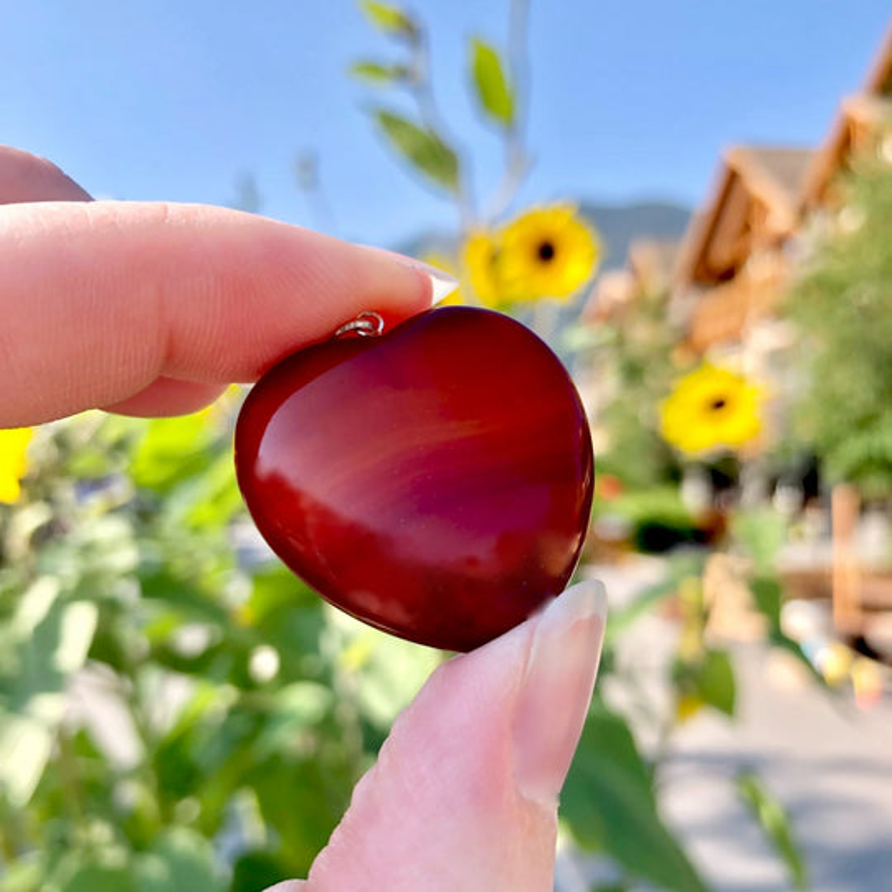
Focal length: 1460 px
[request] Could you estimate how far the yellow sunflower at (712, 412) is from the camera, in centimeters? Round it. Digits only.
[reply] 110
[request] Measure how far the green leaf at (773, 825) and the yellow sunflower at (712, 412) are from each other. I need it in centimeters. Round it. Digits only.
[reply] 31
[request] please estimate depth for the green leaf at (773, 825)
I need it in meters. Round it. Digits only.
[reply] 0.95
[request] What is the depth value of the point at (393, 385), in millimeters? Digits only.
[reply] 583
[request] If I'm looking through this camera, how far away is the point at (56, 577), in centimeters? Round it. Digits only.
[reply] 83
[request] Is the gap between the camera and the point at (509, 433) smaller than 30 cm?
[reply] no
